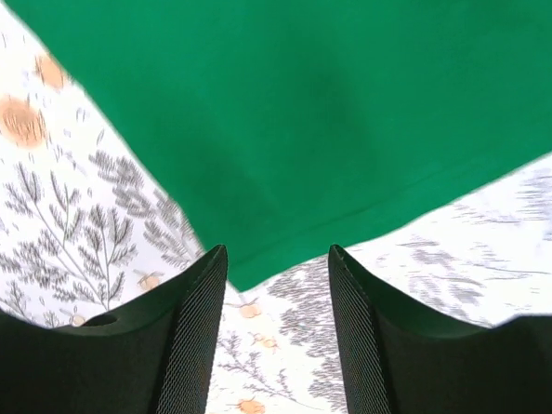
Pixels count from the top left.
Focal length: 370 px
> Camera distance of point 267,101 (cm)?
around 18.8 cm
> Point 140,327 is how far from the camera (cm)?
around 6.9 cm
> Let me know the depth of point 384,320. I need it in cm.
around 7.4 cm
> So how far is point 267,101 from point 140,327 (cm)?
around 14.3 cm
